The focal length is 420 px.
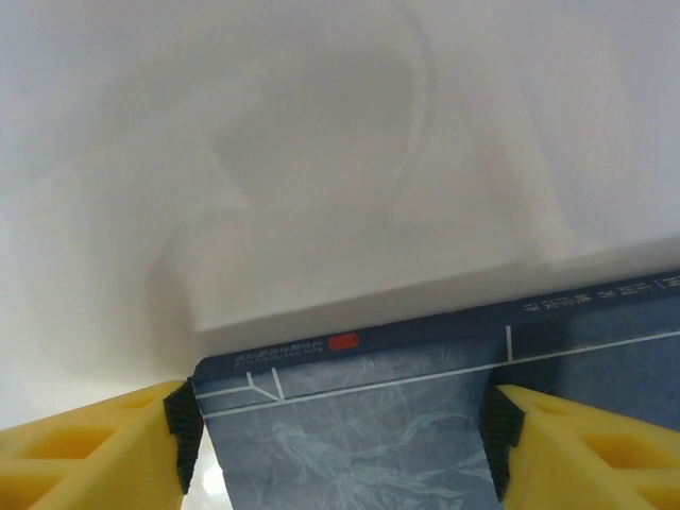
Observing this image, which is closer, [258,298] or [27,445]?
[27,445]

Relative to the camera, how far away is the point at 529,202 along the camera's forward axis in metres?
0.09

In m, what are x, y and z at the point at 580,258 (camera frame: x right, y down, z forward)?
(0.053, 0.001, 0.090)

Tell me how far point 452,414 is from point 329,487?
33mm

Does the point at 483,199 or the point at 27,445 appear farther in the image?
the point at 483,199

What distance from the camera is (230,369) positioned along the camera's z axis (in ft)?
0.29

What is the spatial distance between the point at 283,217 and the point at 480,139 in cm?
4.2

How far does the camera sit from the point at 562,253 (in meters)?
0.09

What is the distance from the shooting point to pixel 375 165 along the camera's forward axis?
3.26 inches

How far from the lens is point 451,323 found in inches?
3.53

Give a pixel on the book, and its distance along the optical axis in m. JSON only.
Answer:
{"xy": [404, 362], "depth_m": 0.087}

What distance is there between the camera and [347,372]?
0.287 ft

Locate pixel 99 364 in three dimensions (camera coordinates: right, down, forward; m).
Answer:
(-0.055, 0.025, 0.096)

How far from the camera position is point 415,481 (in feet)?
0.31

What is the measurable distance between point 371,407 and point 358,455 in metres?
0.01

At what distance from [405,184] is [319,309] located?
0.108ft

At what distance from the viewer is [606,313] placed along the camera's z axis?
0.276 ft
